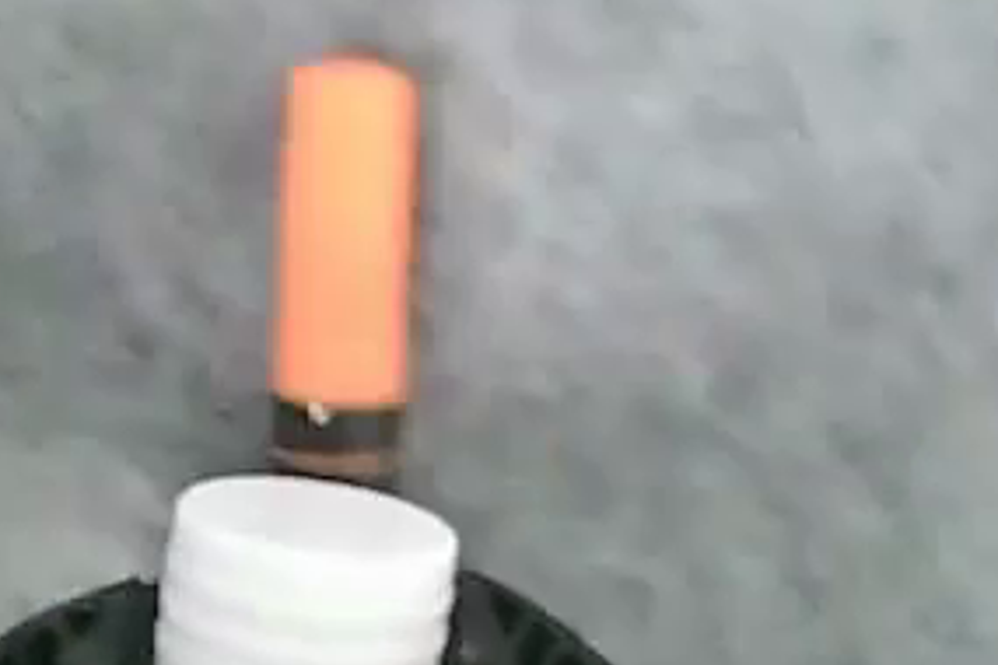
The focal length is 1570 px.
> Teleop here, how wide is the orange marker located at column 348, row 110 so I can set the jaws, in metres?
0.011 metres or so.
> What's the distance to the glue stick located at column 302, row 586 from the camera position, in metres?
Close to 0.111 metres.
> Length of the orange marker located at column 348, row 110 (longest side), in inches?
Approximately 1.3 inches.
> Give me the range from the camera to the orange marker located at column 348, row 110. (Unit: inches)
About 4.8 inches.
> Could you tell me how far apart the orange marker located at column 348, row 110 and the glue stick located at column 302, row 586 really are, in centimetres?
My estimate is 3.8 centimetres.
